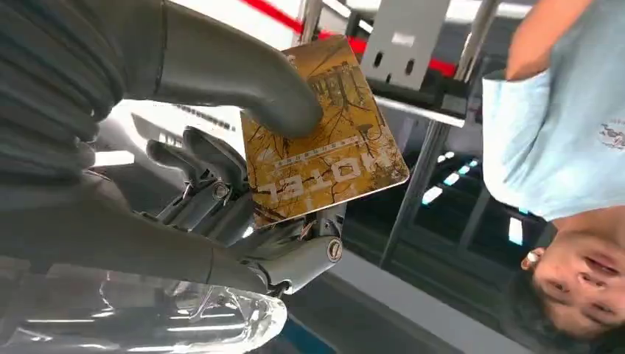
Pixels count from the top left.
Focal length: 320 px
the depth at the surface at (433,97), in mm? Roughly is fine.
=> 958
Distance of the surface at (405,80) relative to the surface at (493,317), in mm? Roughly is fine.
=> 2899
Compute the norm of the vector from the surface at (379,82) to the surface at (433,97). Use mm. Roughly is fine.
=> 168
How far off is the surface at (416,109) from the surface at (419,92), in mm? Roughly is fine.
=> 58
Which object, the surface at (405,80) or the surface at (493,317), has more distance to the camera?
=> surface at (493,317)
